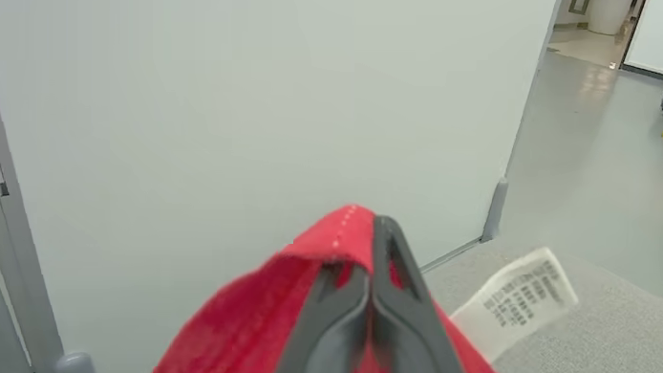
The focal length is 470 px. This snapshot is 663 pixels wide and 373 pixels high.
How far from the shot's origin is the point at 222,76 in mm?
559

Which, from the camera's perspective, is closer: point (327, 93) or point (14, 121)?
point (14, 121)

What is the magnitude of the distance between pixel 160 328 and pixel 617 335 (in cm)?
58.1

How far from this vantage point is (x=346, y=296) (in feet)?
0.271

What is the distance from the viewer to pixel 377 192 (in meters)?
0.843

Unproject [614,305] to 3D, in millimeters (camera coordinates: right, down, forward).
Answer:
(347, 145, 545)

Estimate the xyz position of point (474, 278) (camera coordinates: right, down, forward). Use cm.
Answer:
(18.2, 11.7, 58.1)

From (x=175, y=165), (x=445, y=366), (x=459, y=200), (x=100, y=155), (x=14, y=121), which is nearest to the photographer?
(x=445, y=366)

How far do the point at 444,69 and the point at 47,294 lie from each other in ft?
2.229

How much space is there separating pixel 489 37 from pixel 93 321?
79.4 cm

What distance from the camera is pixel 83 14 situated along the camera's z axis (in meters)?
0.444

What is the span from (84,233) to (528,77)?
0.896 metres

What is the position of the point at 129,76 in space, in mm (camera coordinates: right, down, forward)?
(-207, -113, 492)

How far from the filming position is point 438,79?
2.692 ft

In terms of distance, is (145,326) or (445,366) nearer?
(445,366)

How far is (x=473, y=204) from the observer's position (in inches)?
43.51

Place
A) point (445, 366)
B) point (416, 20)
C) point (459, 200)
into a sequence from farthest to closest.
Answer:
1. point (459, 200)
2. point (416, 20)
3. point (445, 366)

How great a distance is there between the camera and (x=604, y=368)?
0.445 meters

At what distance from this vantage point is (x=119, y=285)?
587 millimetres

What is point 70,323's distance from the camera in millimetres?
564

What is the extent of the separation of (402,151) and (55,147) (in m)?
0.545

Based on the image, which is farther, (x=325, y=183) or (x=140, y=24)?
(x=325, y=183)

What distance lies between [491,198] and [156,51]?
2.938 ft
